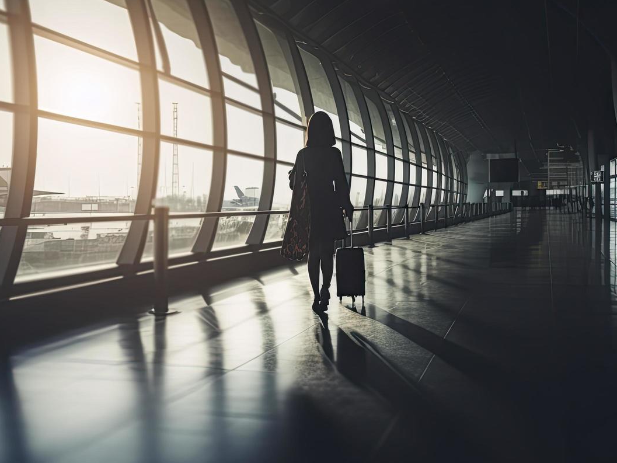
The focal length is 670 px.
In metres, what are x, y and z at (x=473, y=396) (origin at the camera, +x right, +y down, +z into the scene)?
(0.85, 0.85, 3.55)

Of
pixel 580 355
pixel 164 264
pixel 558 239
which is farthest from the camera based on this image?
pixel 558 239

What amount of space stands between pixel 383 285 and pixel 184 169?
4780 centimetres

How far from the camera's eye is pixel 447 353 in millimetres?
4600

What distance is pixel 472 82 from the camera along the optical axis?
96.1 feet

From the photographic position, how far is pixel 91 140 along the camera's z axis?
5653 centimetres

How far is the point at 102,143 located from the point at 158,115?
5412cm

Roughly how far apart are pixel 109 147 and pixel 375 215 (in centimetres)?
3254

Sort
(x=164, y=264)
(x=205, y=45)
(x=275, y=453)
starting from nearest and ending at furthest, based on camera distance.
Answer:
(x=275, y=453) < (x=164, y=264) < (x=205, y=45)

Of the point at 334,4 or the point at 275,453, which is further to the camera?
the point at 334,4

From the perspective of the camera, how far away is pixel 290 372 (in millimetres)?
4090

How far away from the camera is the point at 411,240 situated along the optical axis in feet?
67.1

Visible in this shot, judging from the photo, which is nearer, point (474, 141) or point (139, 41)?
point (139, 41)

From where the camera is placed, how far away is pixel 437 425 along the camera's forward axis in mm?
3045

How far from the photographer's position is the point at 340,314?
6333 millimetres

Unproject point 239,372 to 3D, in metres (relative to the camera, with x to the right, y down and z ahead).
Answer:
(-0.42, 0.86, 4.08)

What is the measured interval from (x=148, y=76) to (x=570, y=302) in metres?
5.69

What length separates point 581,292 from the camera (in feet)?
25.4

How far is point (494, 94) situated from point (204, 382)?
32411mm

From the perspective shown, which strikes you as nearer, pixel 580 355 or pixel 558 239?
pixel 580 355

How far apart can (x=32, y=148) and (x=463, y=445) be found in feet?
17.3

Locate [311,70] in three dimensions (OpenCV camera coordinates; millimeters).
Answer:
(96, -5542, 23107)

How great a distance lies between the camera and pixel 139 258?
8191 millimetres
